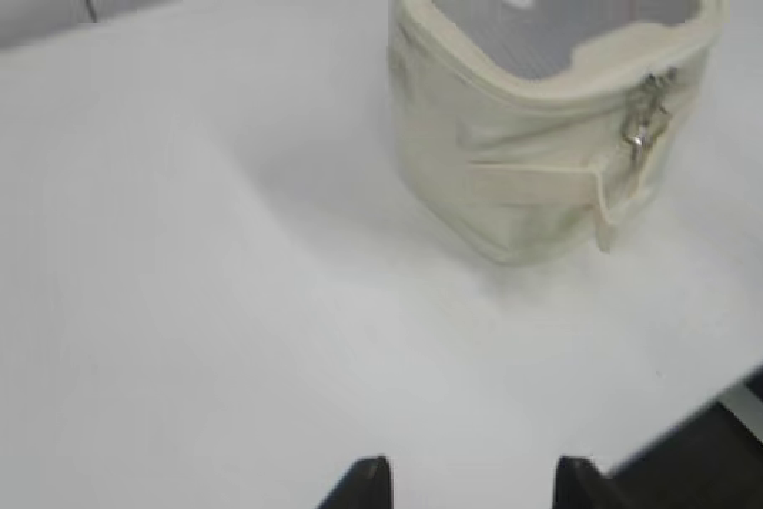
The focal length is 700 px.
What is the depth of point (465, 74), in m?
0.362
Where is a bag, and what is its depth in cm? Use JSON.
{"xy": [539, 110], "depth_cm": 36.1}
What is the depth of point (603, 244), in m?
0.422
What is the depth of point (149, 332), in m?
0.423
